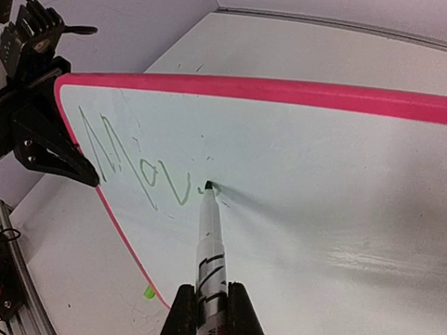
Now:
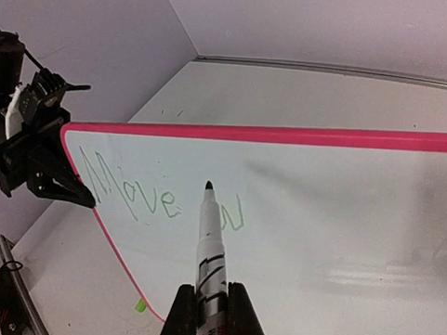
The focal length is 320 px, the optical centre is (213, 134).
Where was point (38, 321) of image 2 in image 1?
[36, 300]
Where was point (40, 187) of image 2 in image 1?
[30, 158]
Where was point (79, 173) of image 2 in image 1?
[78, 142]
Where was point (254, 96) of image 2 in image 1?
[284, 53]
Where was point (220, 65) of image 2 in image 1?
[245, 17]
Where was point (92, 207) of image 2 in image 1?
[95, 185]
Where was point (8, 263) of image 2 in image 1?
[6, 230]
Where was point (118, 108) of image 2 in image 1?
[129, 60]
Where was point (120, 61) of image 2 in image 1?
[133, 9]
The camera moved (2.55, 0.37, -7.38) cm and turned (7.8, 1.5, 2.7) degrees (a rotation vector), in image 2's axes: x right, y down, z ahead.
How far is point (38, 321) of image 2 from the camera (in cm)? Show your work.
In image 1: (36, 300)
Lens distortion: too large to triangulate
Depth ≈ 44.5 cm
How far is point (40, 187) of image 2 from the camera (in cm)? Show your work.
In image 1: (30, 158)
Lens distortion: too large to triangulate
Depth ≈ 29.3 cm
